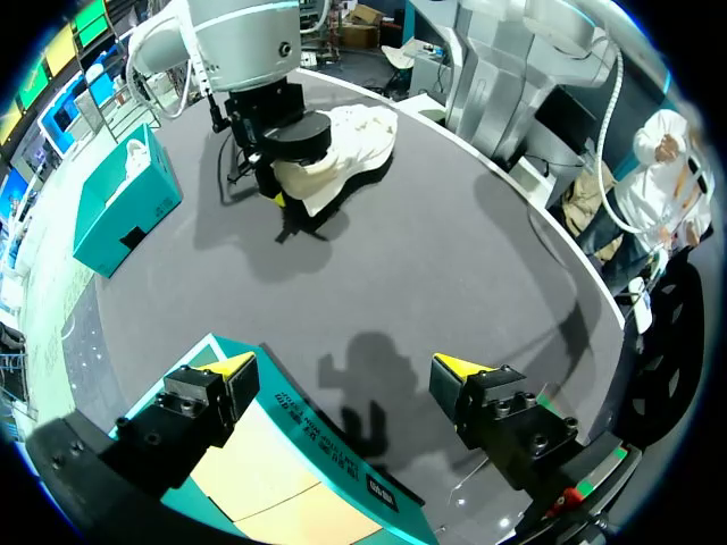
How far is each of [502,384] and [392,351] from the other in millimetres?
277

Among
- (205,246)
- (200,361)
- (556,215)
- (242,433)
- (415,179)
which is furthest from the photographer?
(556,215)

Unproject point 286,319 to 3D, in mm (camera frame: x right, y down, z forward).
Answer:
(-104, 72, 347)

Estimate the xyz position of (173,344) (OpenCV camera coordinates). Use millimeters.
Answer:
(-324, 130, 322)

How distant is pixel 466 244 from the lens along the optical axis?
0.397 meters

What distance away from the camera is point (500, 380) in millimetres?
67

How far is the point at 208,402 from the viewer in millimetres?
58

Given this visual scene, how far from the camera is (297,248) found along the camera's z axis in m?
0.392

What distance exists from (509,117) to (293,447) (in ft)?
3.212

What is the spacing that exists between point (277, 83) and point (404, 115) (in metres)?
0.506

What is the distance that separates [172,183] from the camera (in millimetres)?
418

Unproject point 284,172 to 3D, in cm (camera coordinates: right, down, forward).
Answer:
(-9.8, -13.8, 30.2)

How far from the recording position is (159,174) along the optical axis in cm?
34.6

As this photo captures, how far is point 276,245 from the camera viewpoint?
0.394 meters

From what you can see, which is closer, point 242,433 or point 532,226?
point 242,433

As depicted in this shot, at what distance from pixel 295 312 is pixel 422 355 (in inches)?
7.81

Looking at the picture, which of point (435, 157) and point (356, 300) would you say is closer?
point (356, 300)

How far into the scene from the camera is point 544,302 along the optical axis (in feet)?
1.166

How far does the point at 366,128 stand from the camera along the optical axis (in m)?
0.368

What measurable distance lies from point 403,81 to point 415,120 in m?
2.118

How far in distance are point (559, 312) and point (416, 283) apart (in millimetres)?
320

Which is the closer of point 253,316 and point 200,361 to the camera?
point 200,361

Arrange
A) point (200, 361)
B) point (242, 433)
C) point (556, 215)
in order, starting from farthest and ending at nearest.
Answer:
point (556, 215) > point (242, 433) > point (200, 361)
